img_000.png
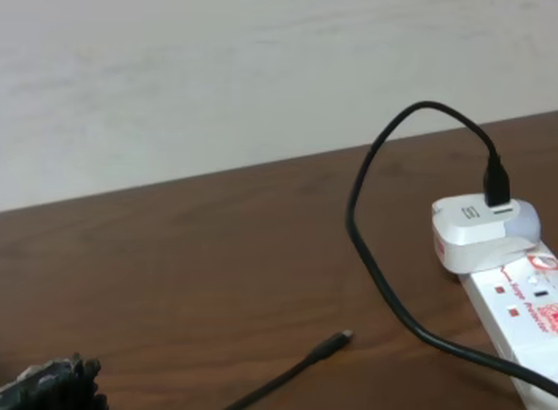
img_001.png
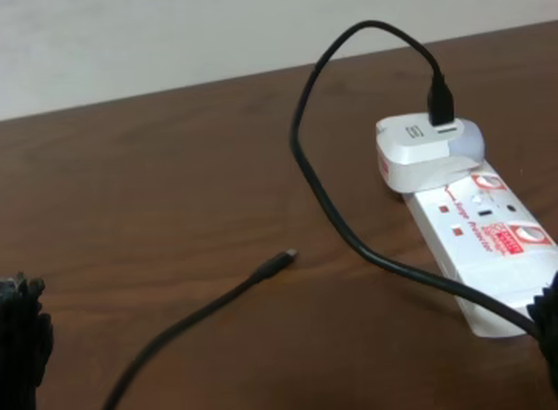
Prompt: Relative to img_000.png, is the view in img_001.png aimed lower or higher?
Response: lower

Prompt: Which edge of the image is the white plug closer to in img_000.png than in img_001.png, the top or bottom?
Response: bottom

